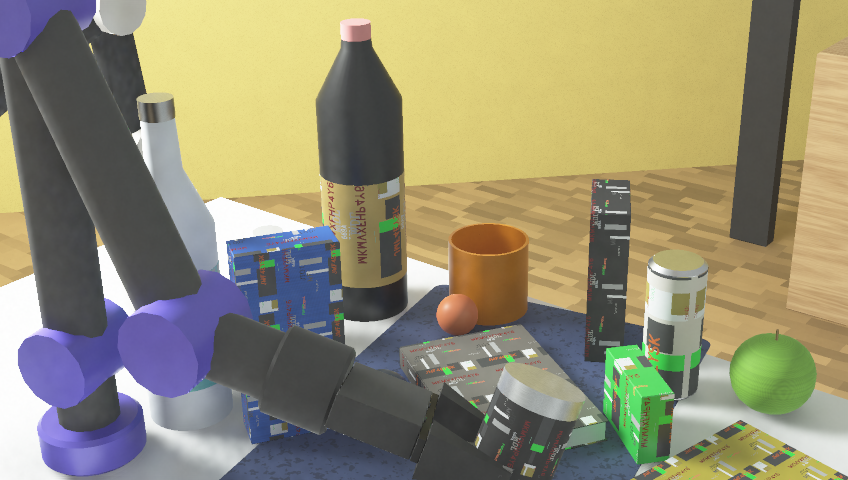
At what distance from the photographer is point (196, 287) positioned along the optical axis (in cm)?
84.5

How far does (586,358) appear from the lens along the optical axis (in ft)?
3.748

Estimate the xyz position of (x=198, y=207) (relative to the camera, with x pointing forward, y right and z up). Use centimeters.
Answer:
(99.0, -19.2, 2.8)

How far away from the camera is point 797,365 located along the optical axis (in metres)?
1.019

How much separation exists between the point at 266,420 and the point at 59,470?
178 millimetres

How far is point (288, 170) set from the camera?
3397 millimetres

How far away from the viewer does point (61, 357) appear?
0.942 meters

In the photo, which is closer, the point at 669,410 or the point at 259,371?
the point at 259,371

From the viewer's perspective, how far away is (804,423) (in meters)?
1.040

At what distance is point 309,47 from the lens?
3258mm

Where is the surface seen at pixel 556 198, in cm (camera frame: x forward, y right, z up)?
(335.4, 38.3, 12.0)

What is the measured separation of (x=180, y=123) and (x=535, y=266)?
111.1 centimetres

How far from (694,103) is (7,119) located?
1.986 m

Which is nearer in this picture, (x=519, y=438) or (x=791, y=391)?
(x=519, y=438)

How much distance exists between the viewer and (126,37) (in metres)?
1.143

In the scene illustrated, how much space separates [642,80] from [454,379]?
98.50 inches

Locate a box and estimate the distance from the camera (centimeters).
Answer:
[607, 267], 109.9 centimeters

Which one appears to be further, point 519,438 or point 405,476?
point 405,476
